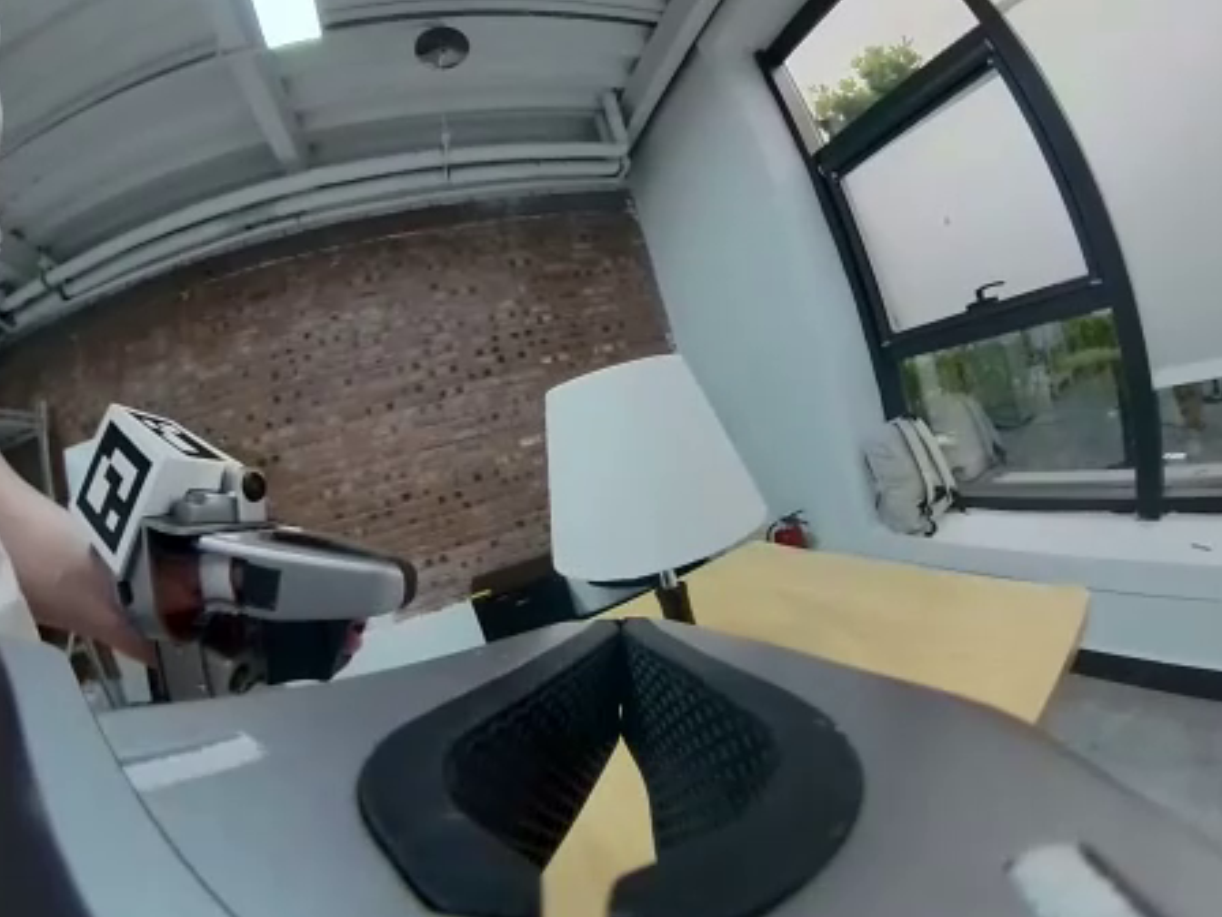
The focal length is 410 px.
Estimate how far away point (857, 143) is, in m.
1.304
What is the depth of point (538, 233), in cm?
230.4
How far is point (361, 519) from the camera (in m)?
1.828
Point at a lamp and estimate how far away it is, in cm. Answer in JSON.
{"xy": [650, 484], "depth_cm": 32.2}
